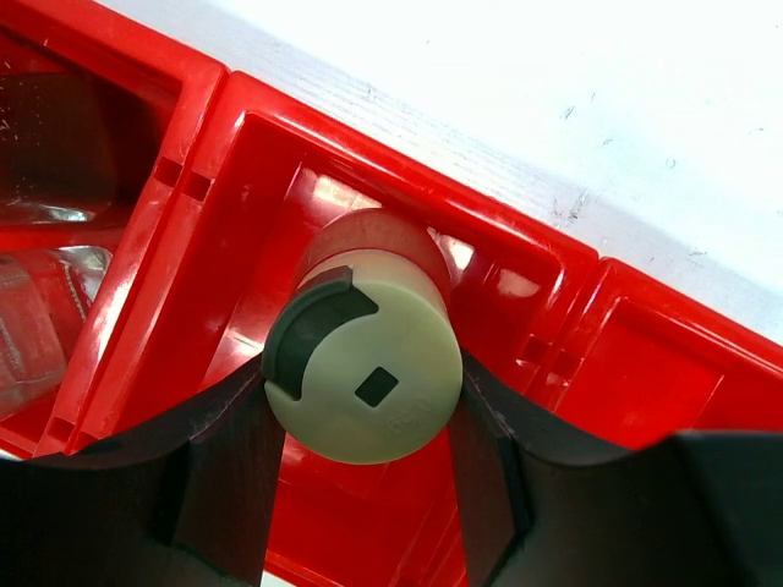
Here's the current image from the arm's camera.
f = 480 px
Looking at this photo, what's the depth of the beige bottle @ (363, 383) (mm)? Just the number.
107
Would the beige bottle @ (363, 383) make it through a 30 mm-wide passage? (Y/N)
N.
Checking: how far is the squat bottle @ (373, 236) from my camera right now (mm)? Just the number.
137
